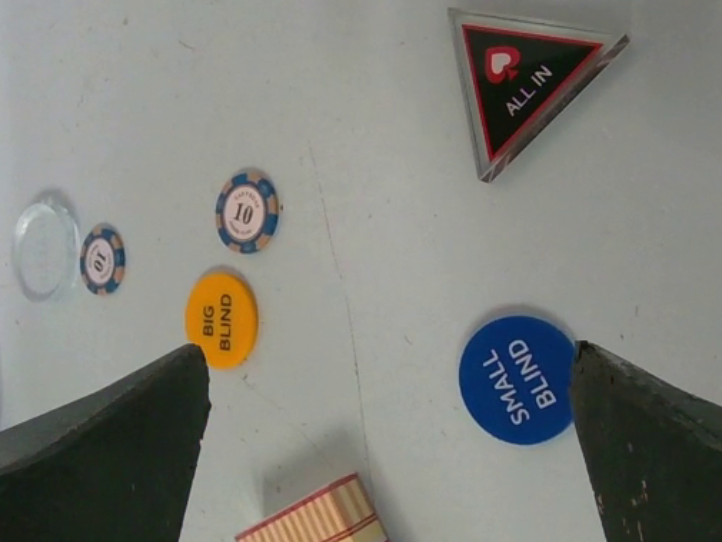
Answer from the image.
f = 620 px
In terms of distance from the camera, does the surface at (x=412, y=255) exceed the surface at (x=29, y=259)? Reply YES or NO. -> NO
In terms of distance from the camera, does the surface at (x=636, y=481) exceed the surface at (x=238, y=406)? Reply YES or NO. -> NO
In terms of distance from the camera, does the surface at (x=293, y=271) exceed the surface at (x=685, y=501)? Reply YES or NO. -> YES
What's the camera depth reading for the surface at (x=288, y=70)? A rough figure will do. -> 30 cm or so.
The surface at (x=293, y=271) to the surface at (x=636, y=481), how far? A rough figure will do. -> They're about 21 cm apart.
